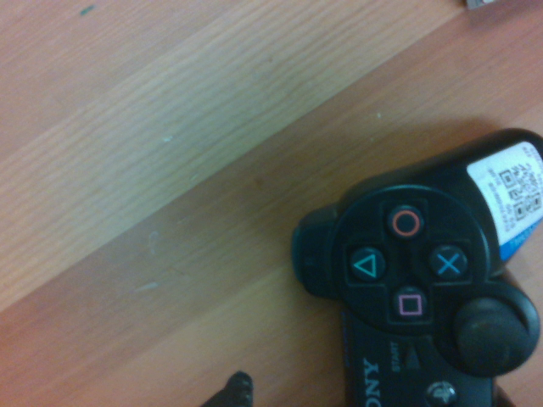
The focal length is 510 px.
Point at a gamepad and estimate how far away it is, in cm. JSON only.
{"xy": [425, 289], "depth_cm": 13.5}
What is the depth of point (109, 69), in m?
0.164
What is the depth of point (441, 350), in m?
0.137
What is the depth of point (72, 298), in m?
0.175
